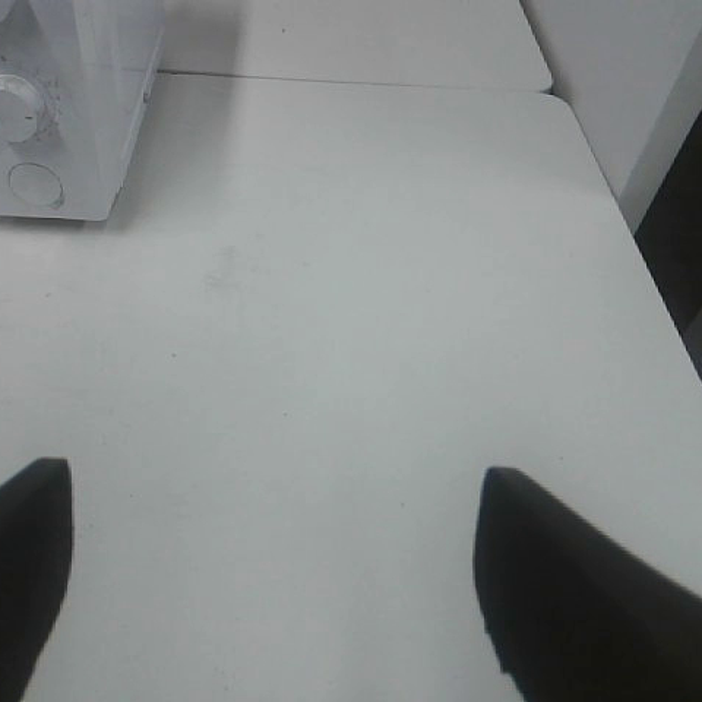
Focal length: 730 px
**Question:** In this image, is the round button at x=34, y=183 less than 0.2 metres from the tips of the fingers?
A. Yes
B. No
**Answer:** B.

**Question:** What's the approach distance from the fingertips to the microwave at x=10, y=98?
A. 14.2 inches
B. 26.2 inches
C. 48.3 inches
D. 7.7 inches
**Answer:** A.

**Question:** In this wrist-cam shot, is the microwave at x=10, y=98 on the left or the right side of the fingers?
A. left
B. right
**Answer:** A.

